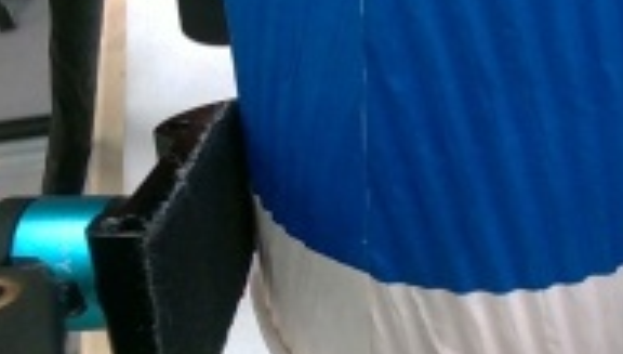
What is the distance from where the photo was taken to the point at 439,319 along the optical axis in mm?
83

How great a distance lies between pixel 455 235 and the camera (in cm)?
7.9

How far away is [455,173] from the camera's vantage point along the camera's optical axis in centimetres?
7.6

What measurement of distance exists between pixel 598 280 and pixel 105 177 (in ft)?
0.838

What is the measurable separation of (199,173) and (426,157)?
1.16 inches

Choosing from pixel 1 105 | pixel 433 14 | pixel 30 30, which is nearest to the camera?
pixel 433 14

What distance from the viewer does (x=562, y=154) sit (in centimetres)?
7.5

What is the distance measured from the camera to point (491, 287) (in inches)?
3.18

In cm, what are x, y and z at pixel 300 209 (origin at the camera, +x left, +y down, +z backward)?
(0.1, 0.4, -8.8)

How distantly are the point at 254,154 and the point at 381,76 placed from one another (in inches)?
1.08

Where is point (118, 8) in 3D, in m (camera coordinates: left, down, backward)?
(0.111, -0.099, -0.431)

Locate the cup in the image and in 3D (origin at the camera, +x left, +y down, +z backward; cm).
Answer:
(465, 43), at (-1.6, -1.4, -7.1)

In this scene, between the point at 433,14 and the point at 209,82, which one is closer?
the point at 433,14

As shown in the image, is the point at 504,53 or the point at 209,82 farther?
the point at 209,82

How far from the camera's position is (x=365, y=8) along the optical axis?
7.2 centimetres

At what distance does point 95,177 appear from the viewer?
1.011 ft

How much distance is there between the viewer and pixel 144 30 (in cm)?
40.4
